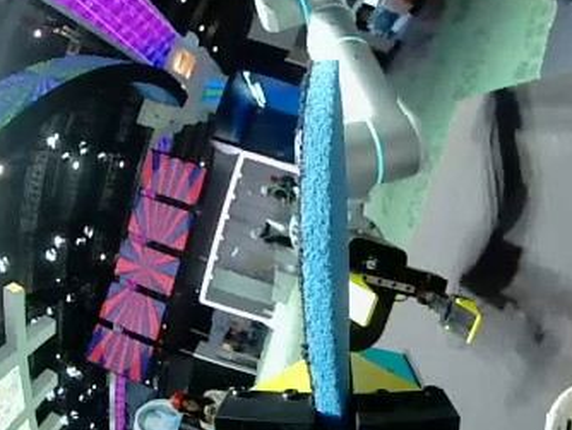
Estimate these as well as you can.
Q: camera to the insole at pixel (x=322, y=208) distance pls
A: 7 cm
Q: Guess how far the surface at (x=112, y=117) is from the lens.
A: 590 cm
Q: Need depth of the surface at (x=45, y=302) from the camera.
A: 533 cm
Q: Who is nearer to the camera, the surface at (x=156, y=192) or the surface at (x=57, y=86)?
A: the surface at (x=57, y=86)
Q: Does the surface at (x=564, y=208) lie farther from the camera than the surface at (x=148, y=196)?
A: no
Q: How far apart are the insole at pixel (x=322, y=208) and the surface at (x=45, y=302) in real space, point to point?
A: 702 cm
Q: What's the camera depth reading for the surface at (x=103, y=424)?
A: 634 cm
